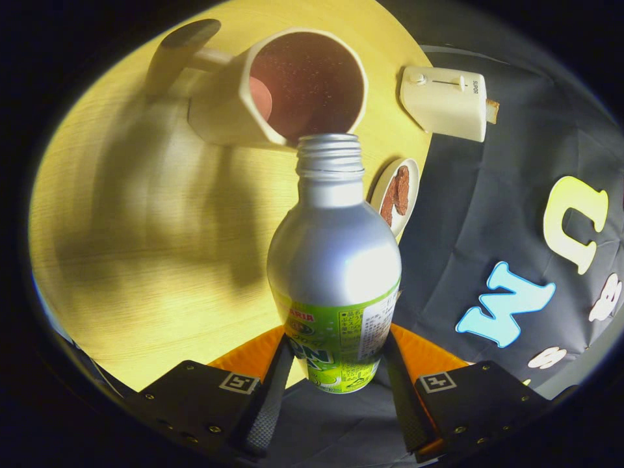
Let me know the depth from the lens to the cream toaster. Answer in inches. 9.6
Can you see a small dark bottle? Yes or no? No
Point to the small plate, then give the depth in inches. column 410, row 205, 21.4 inches
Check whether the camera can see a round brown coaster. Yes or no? No
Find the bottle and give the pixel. column 333, row 273
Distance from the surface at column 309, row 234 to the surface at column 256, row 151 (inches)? 6.8
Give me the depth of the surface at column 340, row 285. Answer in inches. 3.0
